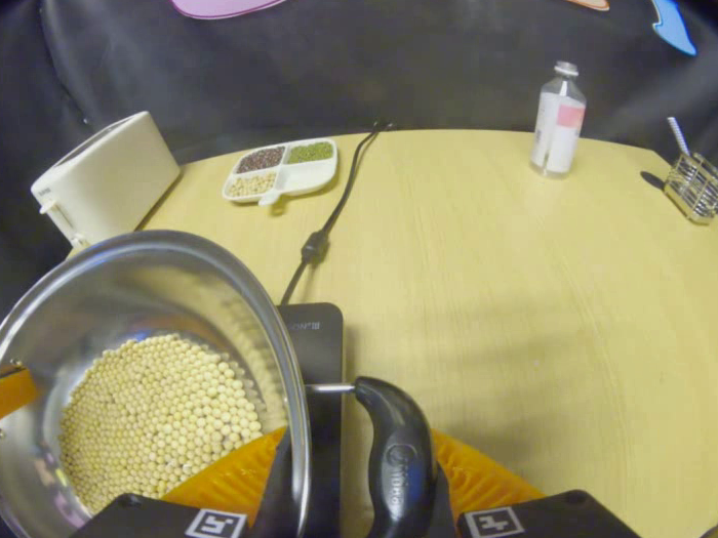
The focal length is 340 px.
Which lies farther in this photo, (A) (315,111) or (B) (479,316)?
(A) (315,111)

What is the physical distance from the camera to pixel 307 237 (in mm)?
343

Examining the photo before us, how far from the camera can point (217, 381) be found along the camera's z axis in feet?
0.623

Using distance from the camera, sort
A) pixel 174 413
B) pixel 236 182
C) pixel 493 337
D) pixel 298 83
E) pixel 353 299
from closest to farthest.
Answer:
pixel 174 413
pixel 493 337
pixel 353 299
pixel 236 182
pixel 298 83

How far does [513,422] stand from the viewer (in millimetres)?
192

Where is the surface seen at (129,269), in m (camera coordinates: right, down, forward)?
(-0.159, -0.004, 0.191)

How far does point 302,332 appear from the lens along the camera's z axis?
0.200 metres

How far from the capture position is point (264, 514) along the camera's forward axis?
0.212 ft

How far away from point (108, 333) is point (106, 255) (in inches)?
3.03

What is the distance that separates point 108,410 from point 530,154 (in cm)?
59.1

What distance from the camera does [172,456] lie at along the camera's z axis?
0.499 ft

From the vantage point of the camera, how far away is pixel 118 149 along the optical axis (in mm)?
329

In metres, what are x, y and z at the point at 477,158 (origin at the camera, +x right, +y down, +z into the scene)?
(0.174, -0.188, 0.441)

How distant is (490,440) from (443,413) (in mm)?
42

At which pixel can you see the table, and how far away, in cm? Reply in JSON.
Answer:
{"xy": [563, 309], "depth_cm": 25.4}

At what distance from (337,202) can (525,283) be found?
231 millimetres

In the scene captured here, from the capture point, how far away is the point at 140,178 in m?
0.382

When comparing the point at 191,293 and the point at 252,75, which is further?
the point at 252,75

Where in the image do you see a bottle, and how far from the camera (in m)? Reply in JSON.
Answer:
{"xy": [558, 120], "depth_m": 0.325}

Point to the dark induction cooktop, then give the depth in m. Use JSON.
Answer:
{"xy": [315, 330], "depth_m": 0.201}
